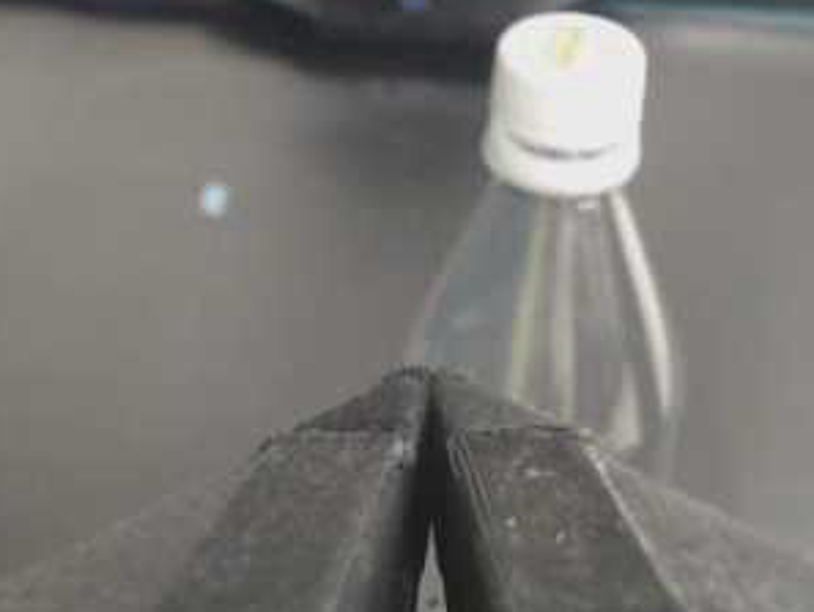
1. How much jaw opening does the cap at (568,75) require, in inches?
Something like 1.2 inches.
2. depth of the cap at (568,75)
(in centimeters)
About 32.4 centimeters from the camera.
